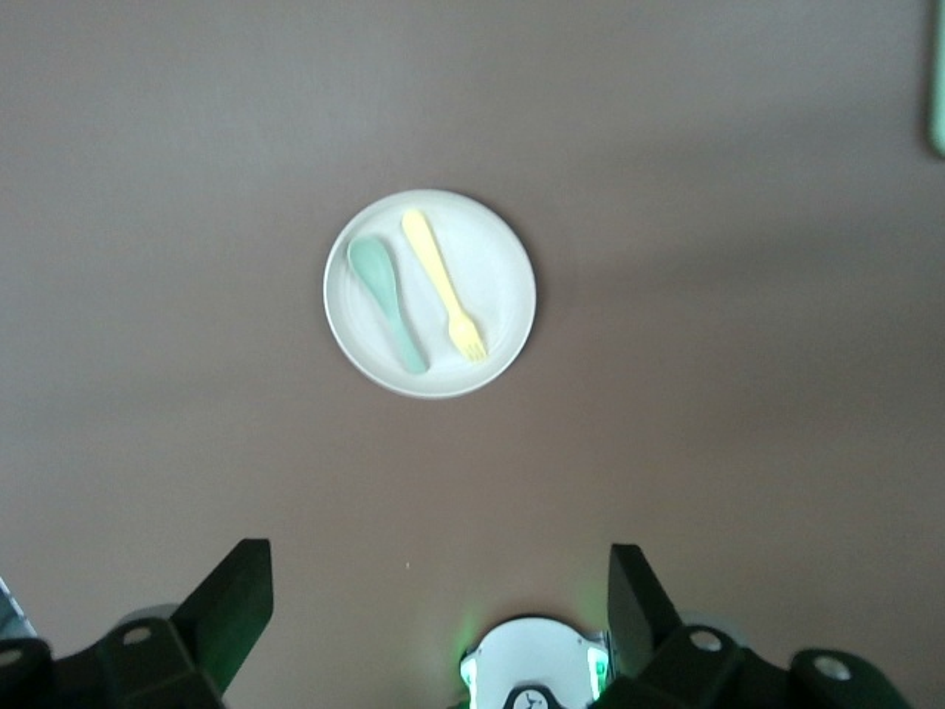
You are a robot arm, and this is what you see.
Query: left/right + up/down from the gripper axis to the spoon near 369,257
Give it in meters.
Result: Left 0.089m, then up 0.125m
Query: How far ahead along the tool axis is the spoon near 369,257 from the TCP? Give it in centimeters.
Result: 37.4cm
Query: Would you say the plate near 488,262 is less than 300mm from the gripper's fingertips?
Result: Nope
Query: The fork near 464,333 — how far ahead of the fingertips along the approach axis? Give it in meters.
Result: 0.391m
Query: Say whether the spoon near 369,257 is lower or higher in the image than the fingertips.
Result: Higher
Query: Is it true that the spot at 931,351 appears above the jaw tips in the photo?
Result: Yep
